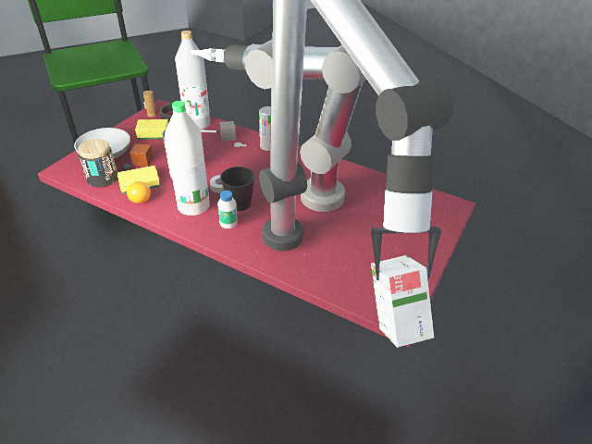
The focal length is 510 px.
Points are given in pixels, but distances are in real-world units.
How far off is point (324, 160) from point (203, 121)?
58.5cm

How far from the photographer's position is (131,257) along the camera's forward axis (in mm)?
2122

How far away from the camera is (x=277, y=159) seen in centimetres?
111.0

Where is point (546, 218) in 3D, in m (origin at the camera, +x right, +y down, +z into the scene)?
(1.169, -0.015, 2.361)

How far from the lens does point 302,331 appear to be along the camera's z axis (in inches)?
73.16

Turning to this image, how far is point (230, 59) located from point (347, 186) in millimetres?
484

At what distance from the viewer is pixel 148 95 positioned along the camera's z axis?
1697mm

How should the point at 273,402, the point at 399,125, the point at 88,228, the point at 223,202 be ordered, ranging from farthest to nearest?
1. the point at 88,228
2. the point at 273,402
3. the point at 223,202
4. the point at 399,125

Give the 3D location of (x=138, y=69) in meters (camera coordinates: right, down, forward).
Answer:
(-0.753, -0.726, 2.412)

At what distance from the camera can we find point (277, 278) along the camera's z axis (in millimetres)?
1204

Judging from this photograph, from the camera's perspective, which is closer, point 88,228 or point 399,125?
point 399,125

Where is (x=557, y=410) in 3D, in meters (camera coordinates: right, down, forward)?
(0.851, 0.613, 1.646)

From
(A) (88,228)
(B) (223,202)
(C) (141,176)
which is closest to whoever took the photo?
(B) (223,202)

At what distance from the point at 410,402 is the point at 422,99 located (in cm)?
120.9

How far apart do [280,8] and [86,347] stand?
4.646 ft

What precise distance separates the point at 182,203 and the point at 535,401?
1.305 m

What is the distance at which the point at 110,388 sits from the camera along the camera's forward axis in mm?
1674

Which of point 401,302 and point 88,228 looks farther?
point 88,228

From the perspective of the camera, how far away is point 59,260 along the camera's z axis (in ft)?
6.897

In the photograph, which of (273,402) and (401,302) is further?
(273,402)

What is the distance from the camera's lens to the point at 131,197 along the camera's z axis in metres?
1.368

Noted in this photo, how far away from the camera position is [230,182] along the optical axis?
1396 mm

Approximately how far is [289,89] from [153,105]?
0.894 m
